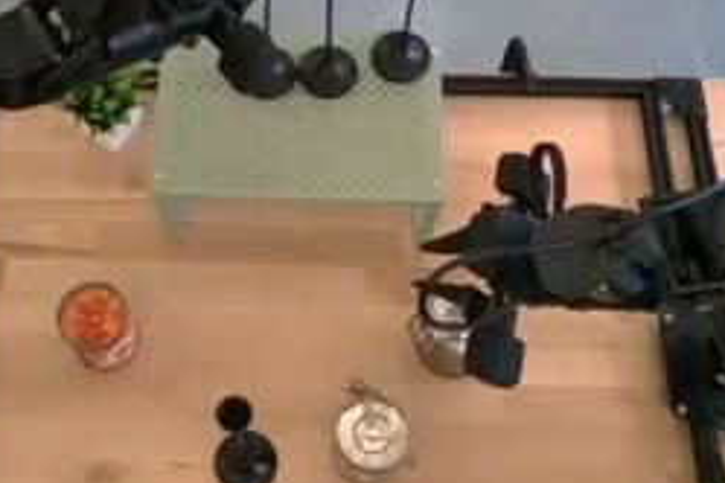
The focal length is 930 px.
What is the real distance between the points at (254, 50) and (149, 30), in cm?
9.1
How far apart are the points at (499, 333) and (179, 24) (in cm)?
37.9
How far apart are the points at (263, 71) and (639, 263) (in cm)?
37.0
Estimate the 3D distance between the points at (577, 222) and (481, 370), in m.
0.150
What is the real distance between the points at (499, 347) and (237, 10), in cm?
37.8
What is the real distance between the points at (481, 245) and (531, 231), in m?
0.043
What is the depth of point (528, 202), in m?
0.758
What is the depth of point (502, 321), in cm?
74.3
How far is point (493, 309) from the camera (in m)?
0.746
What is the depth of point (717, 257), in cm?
63.7
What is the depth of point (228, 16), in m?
0.827
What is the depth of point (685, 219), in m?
0.660
